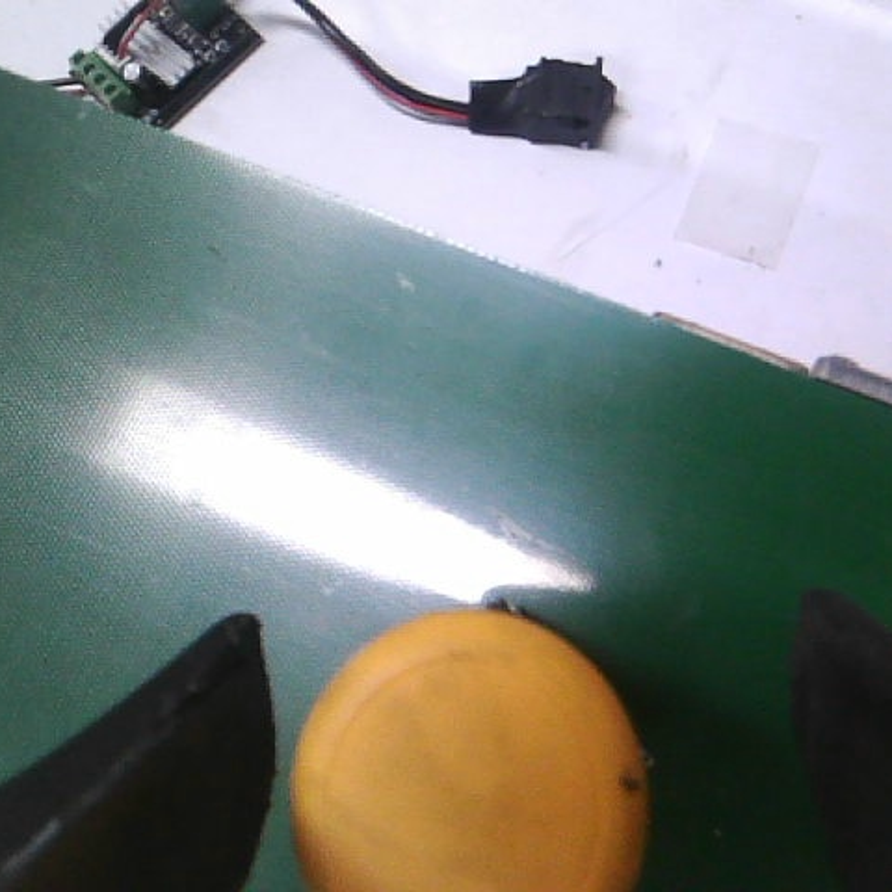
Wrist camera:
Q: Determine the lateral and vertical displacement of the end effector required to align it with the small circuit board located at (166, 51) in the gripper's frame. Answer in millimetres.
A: It's 110mm to the left and 79mm up.
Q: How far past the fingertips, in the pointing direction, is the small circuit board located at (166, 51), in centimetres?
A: About 19.8cm along the axis.
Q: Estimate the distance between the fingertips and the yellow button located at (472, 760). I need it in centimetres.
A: It measures 1.4cm.
